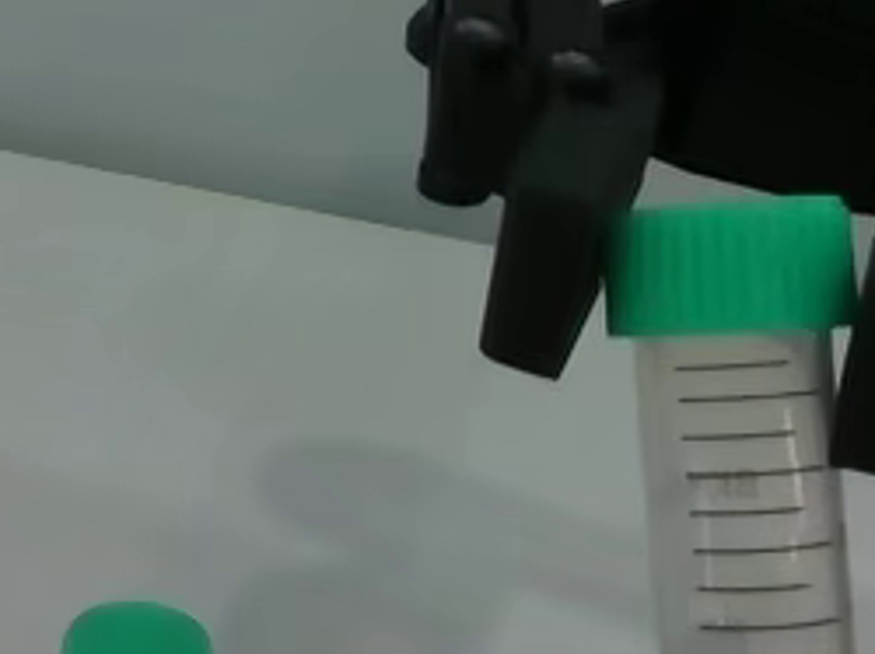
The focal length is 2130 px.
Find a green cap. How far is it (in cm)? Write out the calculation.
Pixel: (726, 264)
Edge pixels: (726, 203), (732, 333)
Size in pixels = sqrt((732 - 726)^2 + (333 - 203)^2) = 130 px
True size: about 1.4 cm
Depth = focal length * true size / size in pixels = 2130 * 1.4 / 130 = 22.9 cm
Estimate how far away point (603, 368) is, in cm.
70.9
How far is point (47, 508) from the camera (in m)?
0.555
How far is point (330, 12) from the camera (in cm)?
80.1
